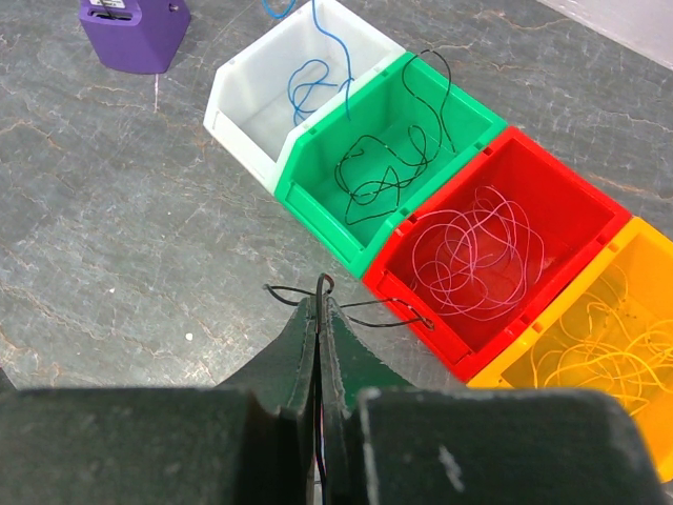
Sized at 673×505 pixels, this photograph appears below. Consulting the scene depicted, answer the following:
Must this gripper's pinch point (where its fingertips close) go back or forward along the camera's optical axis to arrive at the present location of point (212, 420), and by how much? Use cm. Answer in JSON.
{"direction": "back", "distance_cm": 11.7}

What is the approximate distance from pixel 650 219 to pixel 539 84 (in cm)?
18.2

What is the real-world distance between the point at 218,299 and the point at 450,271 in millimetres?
223

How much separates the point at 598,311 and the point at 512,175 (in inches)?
5.55

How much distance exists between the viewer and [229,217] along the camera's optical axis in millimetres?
470

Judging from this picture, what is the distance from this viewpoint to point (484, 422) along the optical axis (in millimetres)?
33

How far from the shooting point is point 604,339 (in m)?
0.394

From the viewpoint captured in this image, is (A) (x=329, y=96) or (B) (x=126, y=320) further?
(A) (x=329, y=96)

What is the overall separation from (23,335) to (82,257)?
3.67 inches

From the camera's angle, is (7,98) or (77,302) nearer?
(77,302)

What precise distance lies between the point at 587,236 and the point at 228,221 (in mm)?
332

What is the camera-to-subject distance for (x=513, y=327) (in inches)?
13.05

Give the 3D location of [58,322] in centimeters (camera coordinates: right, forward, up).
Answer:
(-27.7, 44.1, -7.0)

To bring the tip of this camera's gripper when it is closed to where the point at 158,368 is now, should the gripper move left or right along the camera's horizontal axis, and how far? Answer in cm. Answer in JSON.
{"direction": "left", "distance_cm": 16.0}

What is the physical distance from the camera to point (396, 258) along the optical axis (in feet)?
1.274

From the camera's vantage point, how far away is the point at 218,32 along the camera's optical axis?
22.36 inches

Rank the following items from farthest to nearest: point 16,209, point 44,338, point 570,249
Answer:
point 16,209, point 44,338, point 570,249

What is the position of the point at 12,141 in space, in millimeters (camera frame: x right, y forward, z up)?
(-389, 529, 133)

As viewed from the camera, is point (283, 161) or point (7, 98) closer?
point (283, 161)

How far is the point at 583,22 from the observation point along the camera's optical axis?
0.530 m

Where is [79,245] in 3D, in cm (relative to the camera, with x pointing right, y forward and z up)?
(-27.2, 47.0, 0.7)

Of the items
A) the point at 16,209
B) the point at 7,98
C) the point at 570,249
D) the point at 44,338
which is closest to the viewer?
the point at 570,249

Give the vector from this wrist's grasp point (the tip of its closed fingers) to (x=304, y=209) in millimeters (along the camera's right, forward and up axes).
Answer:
(-24, 272, 57)

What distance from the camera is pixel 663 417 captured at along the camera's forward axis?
12.82 inches

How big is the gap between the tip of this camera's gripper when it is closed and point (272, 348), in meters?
0.051

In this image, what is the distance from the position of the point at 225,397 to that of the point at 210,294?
423 millimetres

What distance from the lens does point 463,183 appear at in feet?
1.233
